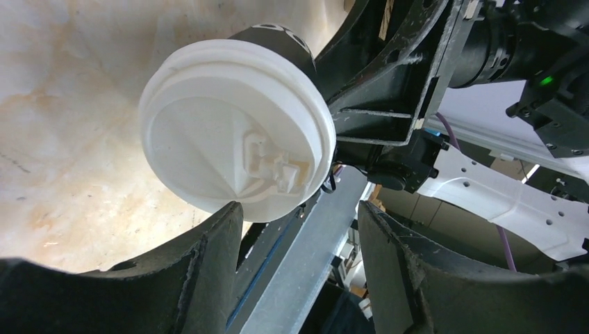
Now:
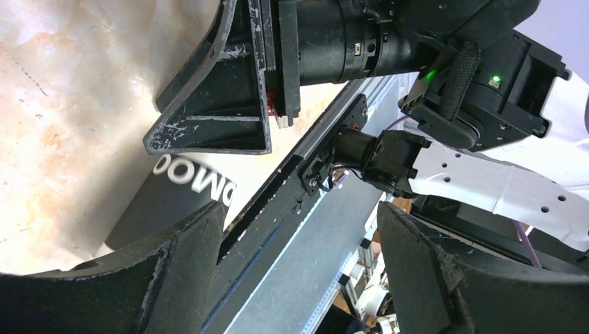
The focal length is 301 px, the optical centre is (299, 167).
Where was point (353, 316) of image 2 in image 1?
[342, 288]
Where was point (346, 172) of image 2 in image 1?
[344, 165]
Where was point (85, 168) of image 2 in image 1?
[85, 240]
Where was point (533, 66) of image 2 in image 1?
moved
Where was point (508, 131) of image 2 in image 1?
moved
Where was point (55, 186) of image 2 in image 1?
hidden
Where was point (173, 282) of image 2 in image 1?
on the gripper
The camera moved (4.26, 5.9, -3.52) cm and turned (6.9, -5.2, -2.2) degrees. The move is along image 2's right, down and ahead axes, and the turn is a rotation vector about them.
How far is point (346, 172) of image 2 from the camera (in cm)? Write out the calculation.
Same point in image 1: (344, 165)
Lens distortion: small
With the camera's turn undone = (344, 165) rotated by (-6.9, 5.2, 2.2) degrees = (372, 204)
Shift in y = 204 − 172 = 32 px
Pixels from centre = 204 − 167 = 37 px
Depth = (focal length × move down − pixels from centre × move ahead) ÷ shift = (301 × 5.9 − 37 × (-3.52)) ÷ 32 = (1775.9 − (-130.24)) ÷ 32 = 1906.14 ÷ 32 = 59.6 cm
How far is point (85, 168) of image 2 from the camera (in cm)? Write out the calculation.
Same point in image 1: (85, 240)
Lens distortion: small
With the camera's turn undone = (85, 240) rotated by (-6.9, 5.2, 2.2) degrees = (114, 266)
Shift in y = 266 − 168 = 98 px
Pixels from centre = 266 − 167 = 99 px
Depth = (focal length × move down − pixels from centre × move ahead) ÷ shift = (301 × 5.9 − 99 × (-3.52)) ÷ 98 = (1775.9 − (-348.48)) ÷ 98 = 2124.38 ÷ 98 = 21.7 cm
